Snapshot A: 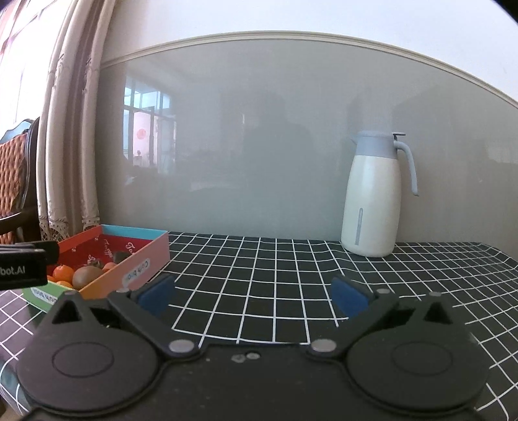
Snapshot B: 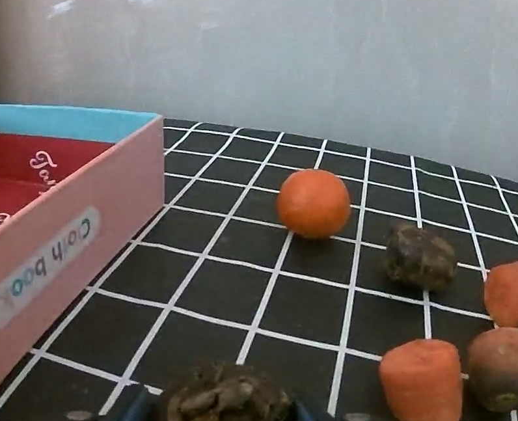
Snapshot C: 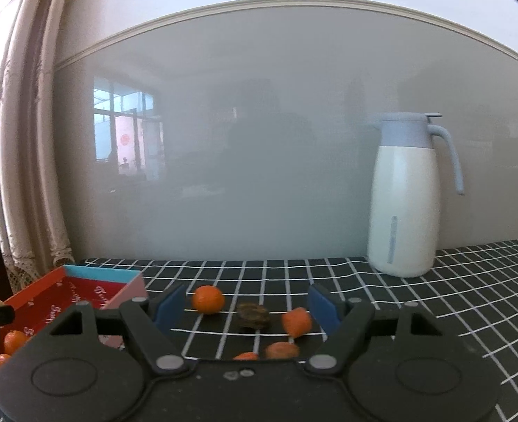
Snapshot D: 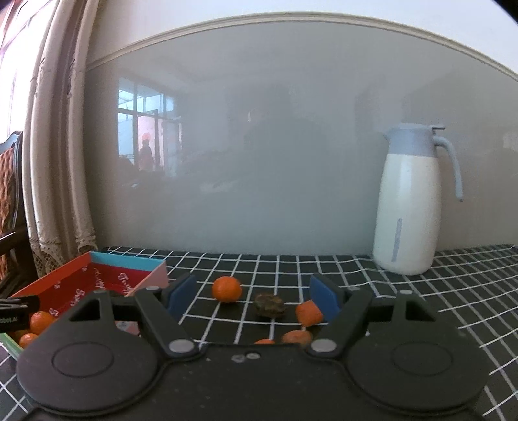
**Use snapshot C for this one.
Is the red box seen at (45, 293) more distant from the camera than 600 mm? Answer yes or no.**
no

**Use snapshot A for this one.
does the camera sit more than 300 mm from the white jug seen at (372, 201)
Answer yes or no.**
yes

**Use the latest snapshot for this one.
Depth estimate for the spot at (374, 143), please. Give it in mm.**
roughly 440 mm

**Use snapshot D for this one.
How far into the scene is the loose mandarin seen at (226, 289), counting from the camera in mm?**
roughly 315 mm

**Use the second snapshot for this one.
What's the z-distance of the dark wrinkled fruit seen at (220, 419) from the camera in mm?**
roughly 114 mm

